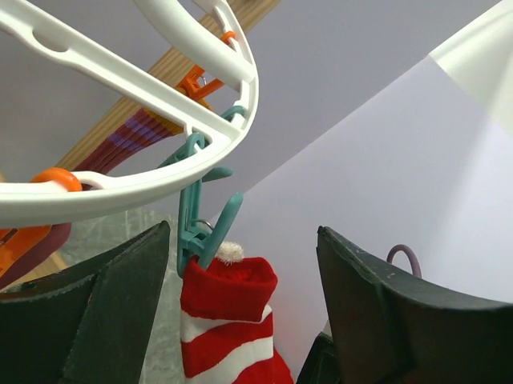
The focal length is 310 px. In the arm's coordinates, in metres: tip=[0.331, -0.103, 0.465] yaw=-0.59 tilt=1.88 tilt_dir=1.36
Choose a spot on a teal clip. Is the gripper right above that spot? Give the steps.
Teal clip: pixel (200, 242)
Where the gripper would land: (208, 257)
Error right in the image ≈ -0.008 m
Error up in the image ≈ 0.002 m
Image right, in the arm's axes = (cos(yaw), sin(yaw)) = (cos(-0.59), sin(-0.59)) = (0.831, -0.556)
Image up, in the arm's axes = (-sin(yaw), cos(yaw)) = (0.556, 0.831)
Move = error right × image right + error up × image up = -0.008 × (0.831, -0.556) + 0.002 × (0.556, 0.831) = (-0.006, 0.006) m
New position = tip + move = (0.331, -0.103) + (-0.006, 0.006) = (0.325, -0.097) m
Length of the move = √((-0.006)² + 0.006²) = 0.008 m
Lined up (within 0.02 m)? 0.008 < 0.02, so yes
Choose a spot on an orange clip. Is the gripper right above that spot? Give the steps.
Orange clip: pixel (195, 91)
Where the gripper would land: (208, 257)
Error right in the image ≈ -0.069 m
Error up in the image ≈ 0.143 m
Image right, in the arm's axes = (cos(yaw), sin(yaw)) = (cos(-0.59), sin(-0.59)) = (0.831, -0.556)
Image up, in the arm's axes = (-sin(yaw), cos(yaw)) = (0.556, 0.831)
Move = error right × image right + error up × image up = -0.069 × (0.831, -0.556) + 0.143 × (0.556, 0.831) = (0.022, 0.157) m
New position = tip + move = (0.331, -0.103) + (0.022, 0.157) = (0.353, 0.054) m
Length of the move = √(0.022² + 0.157²) = 0.159 m
Lined up (within 0.02 m)? 0.159 ≥ 0.02, so no
